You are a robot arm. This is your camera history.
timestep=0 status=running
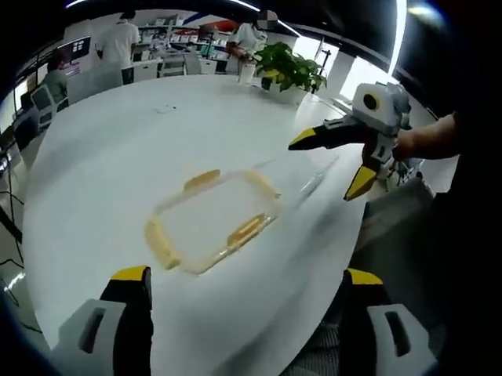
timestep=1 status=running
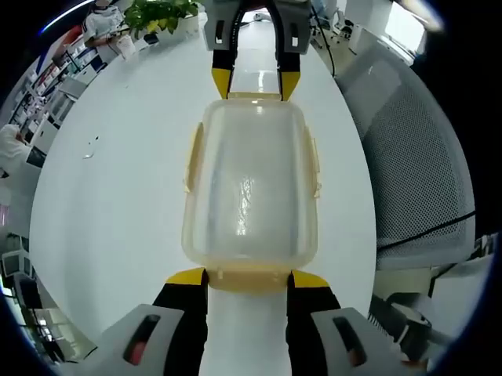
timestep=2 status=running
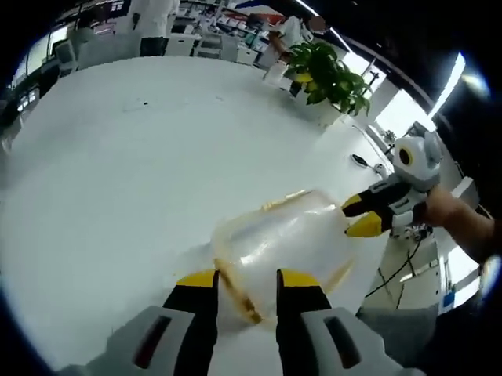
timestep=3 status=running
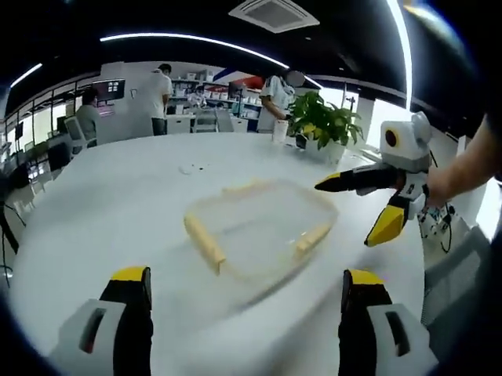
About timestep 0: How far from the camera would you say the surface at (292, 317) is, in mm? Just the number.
156
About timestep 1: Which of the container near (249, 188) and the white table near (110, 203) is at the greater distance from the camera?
white table
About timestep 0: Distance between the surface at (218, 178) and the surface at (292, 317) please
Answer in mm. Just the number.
238
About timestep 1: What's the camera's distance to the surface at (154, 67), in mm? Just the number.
358
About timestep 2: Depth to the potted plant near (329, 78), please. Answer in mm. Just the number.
417
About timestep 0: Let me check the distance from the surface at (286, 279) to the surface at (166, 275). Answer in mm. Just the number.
147
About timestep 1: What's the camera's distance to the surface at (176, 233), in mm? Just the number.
202
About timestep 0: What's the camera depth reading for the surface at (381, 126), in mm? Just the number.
164
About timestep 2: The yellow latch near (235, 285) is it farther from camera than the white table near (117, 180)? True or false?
false
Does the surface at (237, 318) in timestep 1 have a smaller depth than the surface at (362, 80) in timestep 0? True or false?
true
